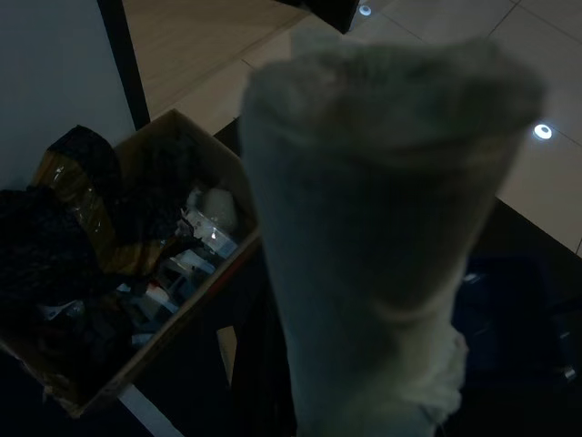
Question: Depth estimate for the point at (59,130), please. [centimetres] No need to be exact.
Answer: The point at (59,130) lies at roughly 61cm from the camera.

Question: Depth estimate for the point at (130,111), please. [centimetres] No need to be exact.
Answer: The point at (130,111) lies at roughly 72cm from the camera.

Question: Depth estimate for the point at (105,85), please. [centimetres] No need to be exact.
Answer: The point at (105,85) lies at roughly 63cm from the camera.

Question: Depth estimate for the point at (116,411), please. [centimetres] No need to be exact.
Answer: The point at (116,411) lies at roughly 70cm from the camera.

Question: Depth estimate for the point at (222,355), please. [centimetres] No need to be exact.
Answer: The point at (222,355) lies at roughly 78cm from the camera.

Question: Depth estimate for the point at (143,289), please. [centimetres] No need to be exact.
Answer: The point at (143,289) lies at roughly 67cm from the camera.

